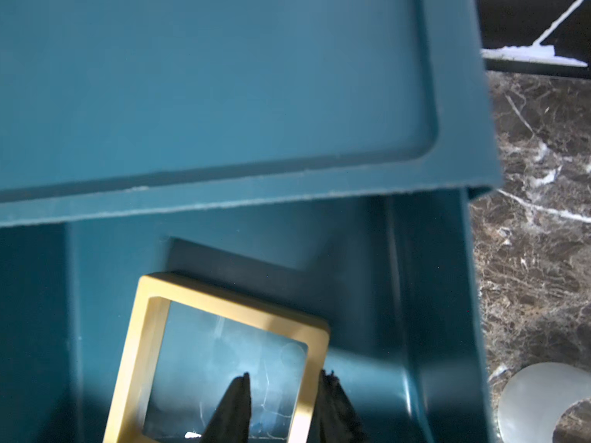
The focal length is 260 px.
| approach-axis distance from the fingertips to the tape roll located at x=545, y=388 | 0.075 m |
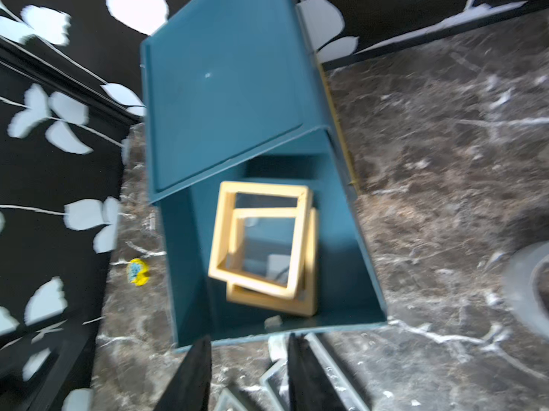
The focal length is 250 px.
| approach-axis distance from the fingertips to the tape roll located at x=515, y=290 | 0.131 m |
